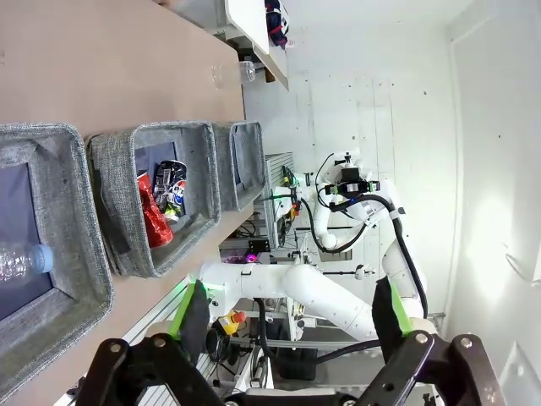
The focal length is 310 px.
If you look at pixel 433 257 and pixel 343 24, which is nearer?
pixel 343 24

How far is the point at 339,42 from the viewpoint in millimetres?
3171

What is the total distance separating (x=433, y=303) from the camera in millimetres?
3637

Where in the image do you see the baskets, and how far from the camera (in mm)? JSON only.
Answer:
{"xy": [161, 152], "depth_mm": 561}

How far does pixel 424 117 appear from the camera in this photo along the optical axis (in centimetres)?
314.4

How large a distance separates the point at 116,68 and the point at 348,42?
3394 mm

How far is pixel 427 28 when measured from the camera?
2825 millimetres

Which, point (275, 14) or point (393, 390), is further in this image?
point (275, 14)

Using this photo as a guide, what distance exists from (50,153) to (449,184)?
12.341 ft

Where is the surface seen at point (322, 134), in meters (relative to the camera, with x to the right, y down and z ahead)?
(0.557, -0.864, 3.479)

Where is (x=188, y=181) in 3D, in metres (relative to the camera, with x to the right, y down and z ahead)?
(-0.187, -0.058, 0.643)

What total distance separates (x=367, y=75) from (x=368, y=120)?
530 mm

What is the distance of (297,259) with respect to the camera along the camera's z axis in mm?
2366

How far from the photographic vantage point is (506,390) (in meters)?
1.694

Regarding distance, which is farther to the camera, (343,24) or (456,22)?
(343,24)

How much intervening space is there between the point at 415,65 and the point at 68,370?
380.3 cm

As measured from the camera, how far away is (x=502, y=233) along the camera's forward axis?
2.157 m

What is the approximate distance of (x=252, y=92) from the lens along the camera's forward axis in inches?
139.98
